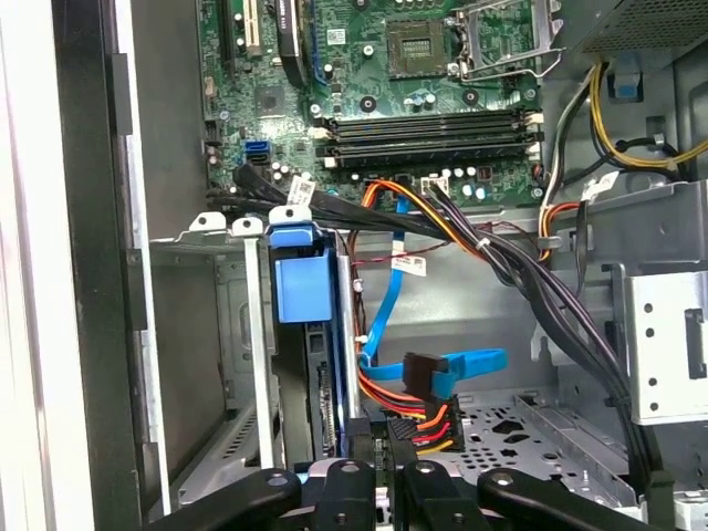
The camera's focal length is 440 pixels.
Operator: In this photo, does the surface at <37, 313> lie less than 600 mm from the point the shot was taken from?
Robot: yes
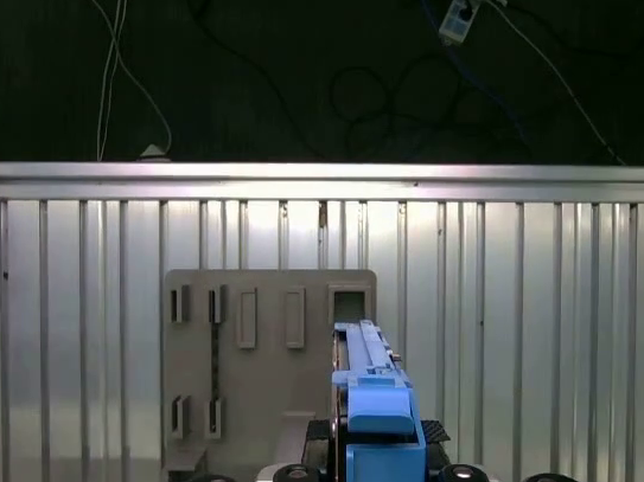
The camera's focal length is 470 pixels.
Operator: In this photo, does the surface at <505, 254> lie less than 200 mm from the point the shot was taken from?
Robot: no
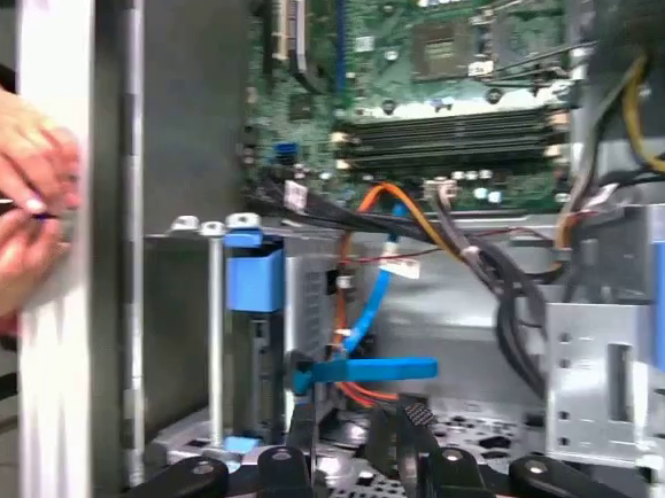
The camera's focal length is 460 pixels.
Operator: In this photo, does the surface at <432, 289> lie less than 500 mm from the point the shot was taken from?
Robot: yes
